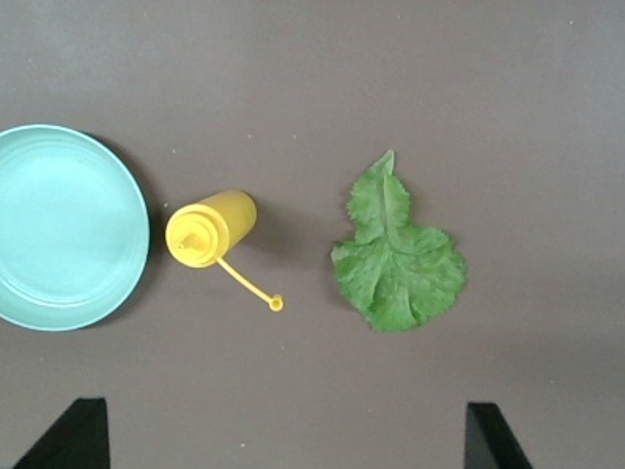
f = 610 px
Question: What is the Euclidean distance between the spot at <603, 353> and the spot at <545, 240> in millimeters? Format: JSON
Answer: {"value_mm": 128}

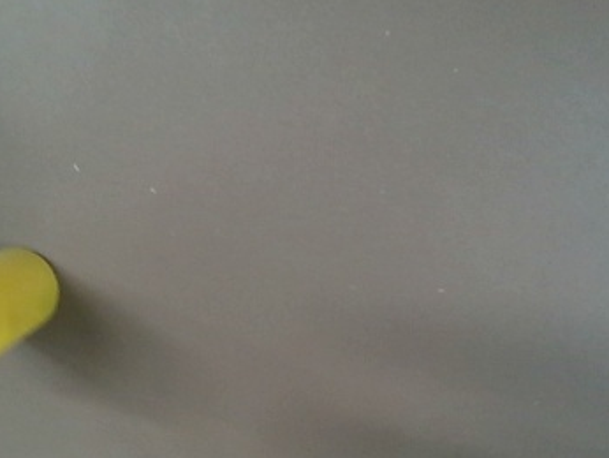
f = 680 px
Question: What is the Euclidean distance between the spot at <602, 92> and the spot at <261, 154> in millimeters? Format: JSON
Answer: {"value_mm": 180}

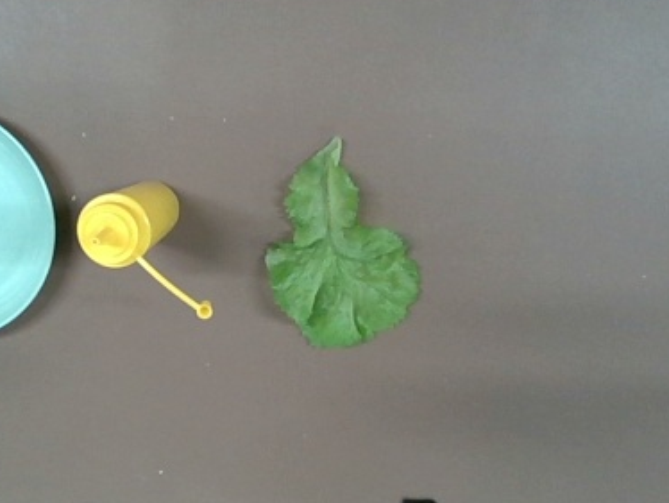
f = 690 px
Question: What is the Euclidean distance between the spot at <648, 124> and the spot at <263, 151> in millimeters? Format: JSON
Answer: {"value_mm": 307}

